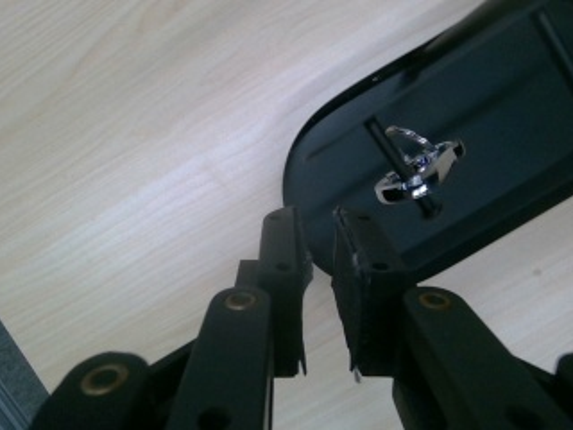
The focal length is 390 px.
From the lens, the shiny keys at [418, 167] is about 312 millimetres away.
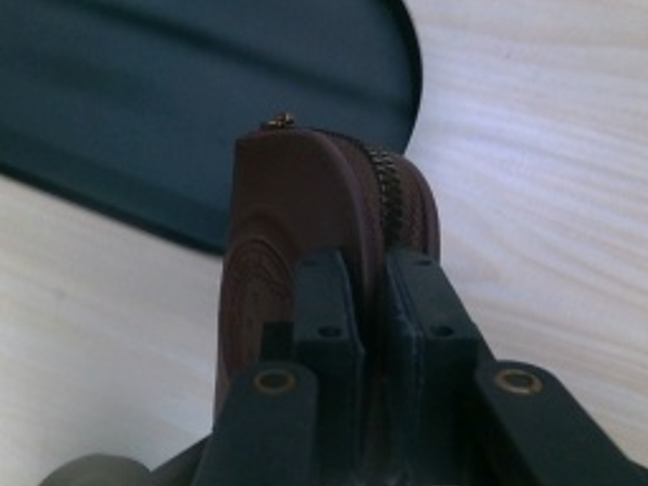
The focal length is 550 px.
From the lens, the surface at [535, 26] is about 260 millimetres away.
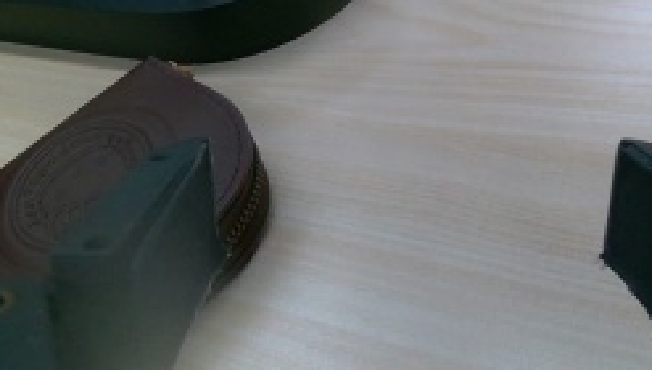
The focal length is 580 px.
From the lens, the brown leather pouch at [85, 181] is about 187 millimetres away.
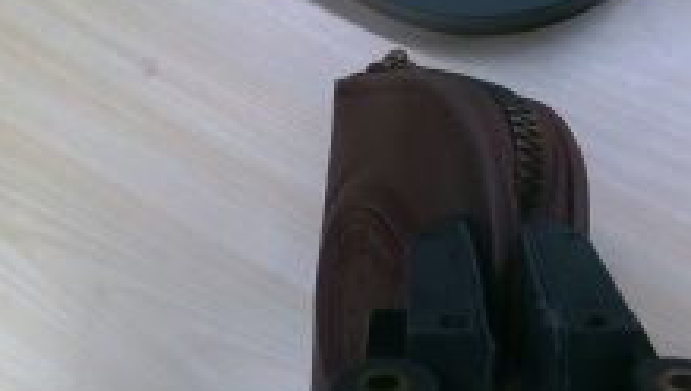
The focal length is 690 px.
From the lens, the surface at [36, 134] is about 262 millimetres away.
